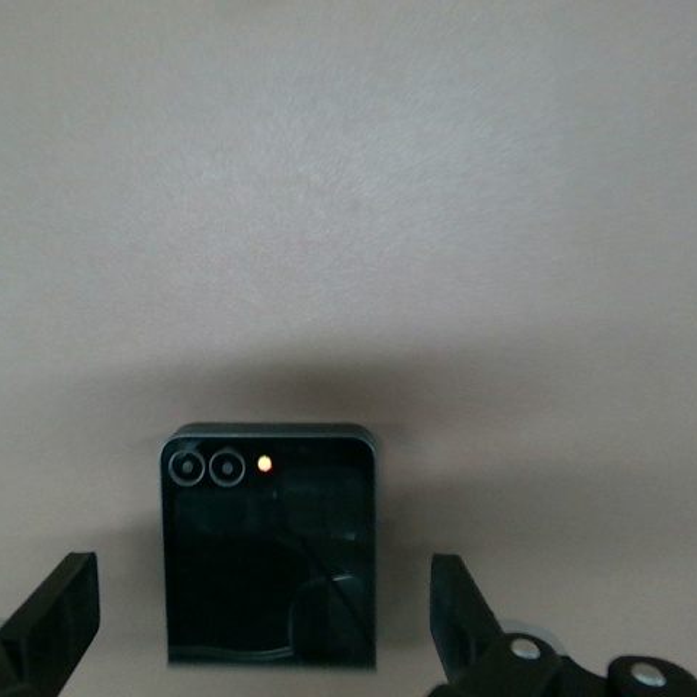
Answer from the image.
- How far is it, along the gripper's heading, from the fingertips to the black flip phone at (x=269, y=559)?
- Approx. 8 mm.
